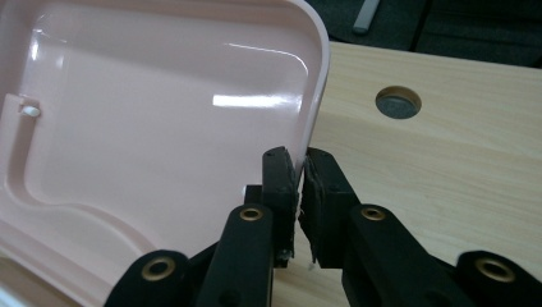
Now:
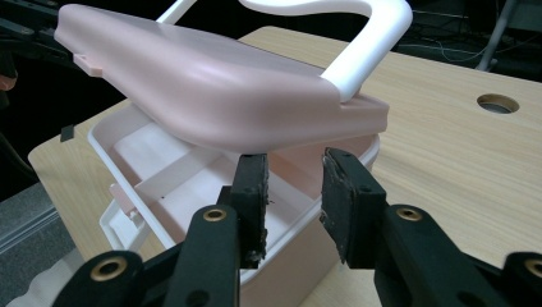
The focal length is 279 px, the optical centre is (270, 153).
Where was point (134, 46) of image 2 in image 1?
out of view
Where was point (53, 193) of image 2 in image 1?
out of view
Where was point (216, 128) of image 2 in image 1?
moved
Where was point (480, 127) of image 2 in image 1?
[383, 150]
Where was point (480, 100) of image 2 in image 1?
[378, 97]
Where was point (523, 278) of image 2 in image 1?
on the gripper
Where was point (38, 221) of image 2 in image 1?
out of view
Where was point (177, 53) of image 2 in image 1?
out of view
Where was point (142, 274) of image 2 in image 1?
on the gripper
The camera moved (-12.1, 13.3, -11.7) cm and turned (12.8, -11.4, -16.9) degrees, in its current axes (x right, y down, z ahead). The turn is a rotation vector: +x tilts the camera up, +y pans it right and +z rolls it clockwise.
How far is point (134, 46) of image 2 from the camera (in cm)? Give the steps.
Same point in image 1: out of view, so can't triangulate
Estimated depth ≈ 12.4 cm
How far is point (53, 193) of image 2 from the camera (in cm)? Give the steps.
Same point in image 1: out of view, so can't triangulate
Estimated depth ≈ 38.4 cm
